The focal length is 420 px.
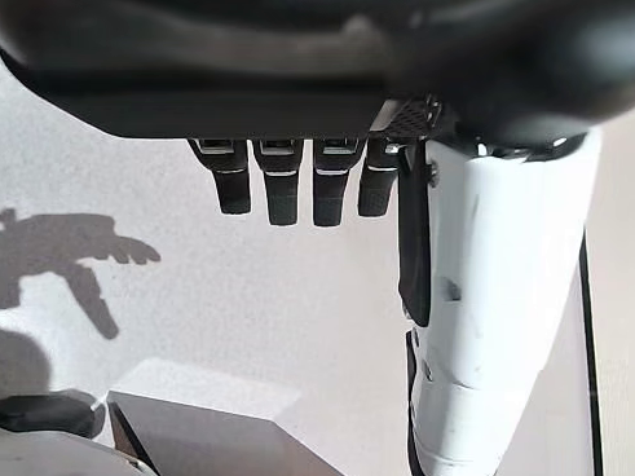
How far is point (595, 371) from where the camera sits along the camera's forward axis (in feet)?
3.634

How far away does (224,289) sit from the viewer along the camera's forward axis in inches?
20.38

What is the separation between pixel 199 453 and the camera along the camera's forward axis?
1.178 feet

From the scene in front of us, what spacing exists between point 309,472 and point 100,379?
0.237m

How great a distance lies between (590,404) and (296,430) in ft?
2.878

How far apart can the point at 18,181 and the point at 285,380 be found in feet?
1.241

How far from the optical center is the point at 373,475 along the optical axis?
0.602m

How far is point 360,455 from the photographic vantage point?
593mm

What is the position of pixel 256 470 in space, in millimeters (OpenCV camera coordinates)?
(-54, 206, 364)

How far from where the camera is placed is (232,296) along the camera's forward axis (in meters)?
0.522

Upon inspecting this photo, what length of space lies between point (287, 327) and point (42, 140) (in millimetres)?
357

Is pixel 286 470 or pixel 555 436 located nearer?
pixel 286 470

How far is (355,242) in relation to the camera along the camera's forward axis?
66.1cm

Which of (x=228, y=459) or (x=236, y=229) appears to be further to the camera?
(x=236, y=229)

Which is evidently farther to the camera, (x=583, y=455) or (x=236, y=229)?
(x=583, y=455)

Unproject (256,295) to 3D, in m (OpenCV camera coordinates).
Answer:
(-0.080, 0.075, 0.541)

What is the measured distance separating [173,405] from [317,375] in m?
0.196

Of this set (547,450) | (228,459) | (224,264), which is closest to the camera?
(228,459)

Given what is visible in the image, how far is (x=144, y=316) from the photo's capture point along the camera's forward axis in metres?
0.460

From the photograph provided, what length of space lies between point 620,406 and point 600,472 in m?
0.194

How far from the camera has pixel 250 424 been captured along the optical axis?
19.26 inches

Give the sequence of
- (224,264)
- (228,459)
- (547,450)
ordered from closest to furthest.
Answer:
(228,459), (224,264), (547,450)

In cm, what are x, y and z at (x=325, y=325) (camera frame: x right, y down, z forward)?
(1.1, 12.6, 59.8)
